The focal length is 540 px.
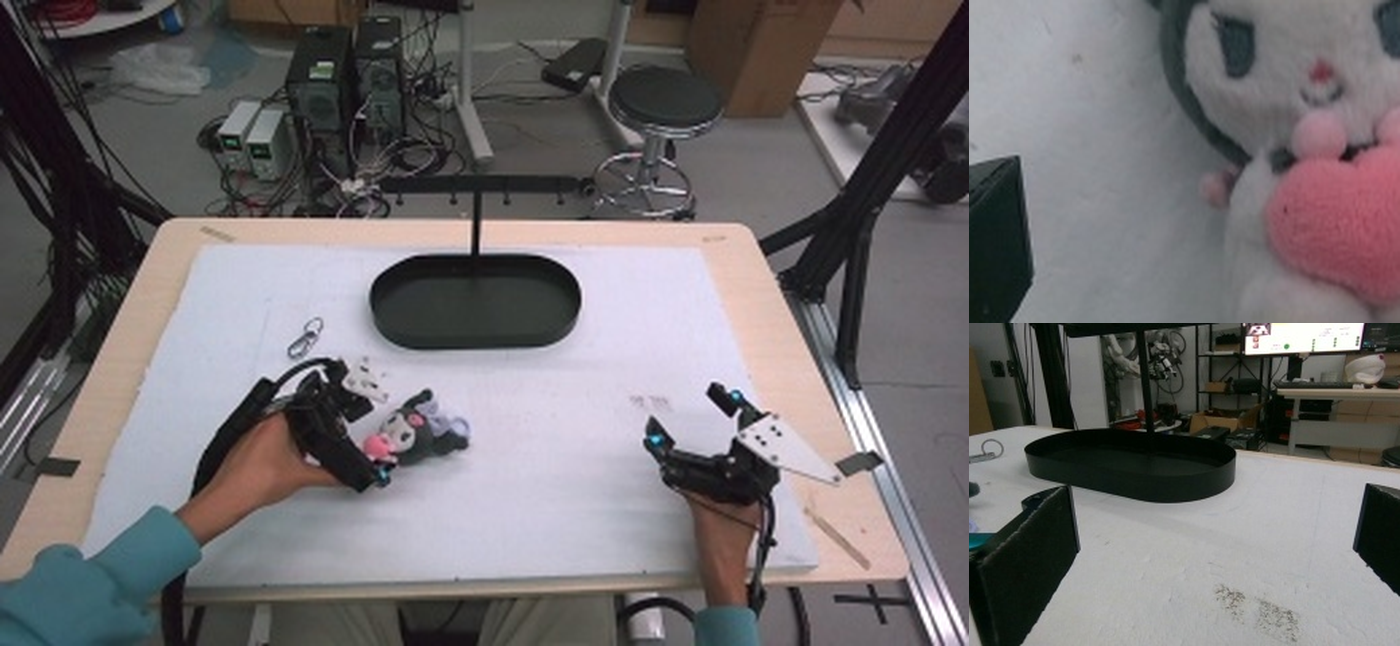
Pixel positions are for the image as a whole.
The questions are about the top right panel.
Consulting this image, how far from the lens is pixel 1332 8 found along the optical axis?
9.0cm

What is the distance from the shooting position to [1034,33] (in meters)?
0.155

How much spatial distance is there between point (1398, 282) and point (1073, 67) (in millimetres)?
105

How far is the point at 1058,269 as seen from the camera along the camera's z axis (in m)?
0.144

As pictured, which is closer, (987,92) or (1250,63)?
(1250,63)

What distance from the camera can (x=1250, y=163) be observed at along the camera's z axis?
10.1 centimetres

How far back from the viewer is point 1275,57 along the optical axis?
9.4 centimetres

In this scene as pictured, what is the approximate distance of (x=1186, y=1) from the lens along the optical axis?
0.337ft

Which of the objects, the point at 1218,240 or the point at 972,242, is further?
the point at 1218,240

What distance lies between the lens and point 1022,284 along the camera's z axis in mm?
98

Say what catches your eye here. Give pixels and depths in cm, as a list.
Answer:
- plush (1332, 163): 8.7 cm

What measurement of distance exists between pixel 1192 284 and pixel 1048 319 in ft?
0.126

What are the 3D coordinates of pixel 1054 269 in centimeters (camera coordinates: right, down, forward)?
(-3.4, 2.9, 14.4)

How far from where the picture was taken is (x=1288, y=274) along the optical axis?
3.43 inches

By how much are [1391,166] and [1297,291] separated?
0.026 meters

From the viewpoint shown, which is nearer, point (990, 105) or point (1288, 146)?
point (1288, 146)

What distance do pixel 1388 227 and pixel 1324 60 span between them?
31 millimetres

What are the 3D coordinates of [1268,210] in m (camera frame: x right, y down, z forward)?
(0.014, 0.008, 0.091)
